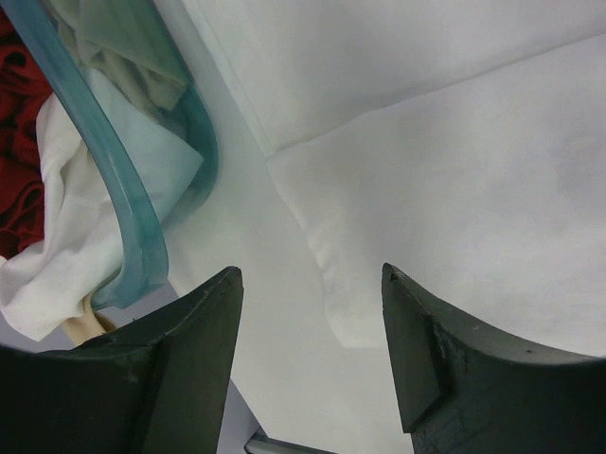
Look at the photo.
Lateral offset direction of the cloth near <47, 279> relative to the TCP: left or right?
Confirmed: left.
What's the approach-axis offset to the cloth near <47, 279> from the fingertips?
3 cm ahead.
